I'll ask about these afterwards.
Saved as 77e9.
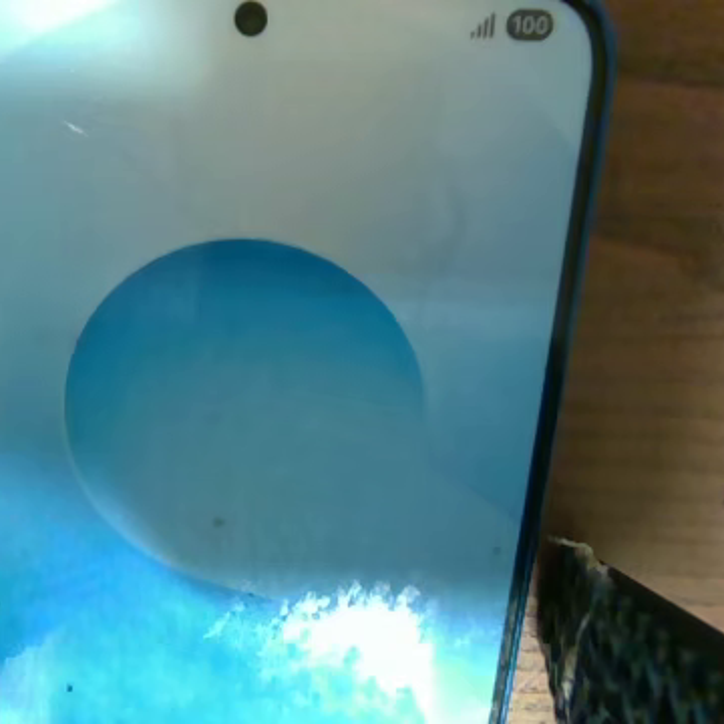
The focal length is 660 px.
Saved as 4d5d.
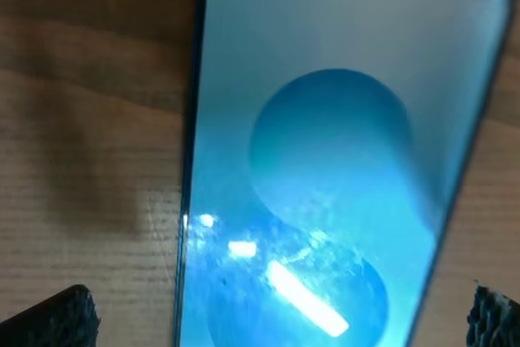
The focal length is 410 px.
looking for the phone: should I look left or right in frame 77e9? left
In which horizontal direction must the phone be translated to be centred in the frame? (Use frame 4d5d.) left
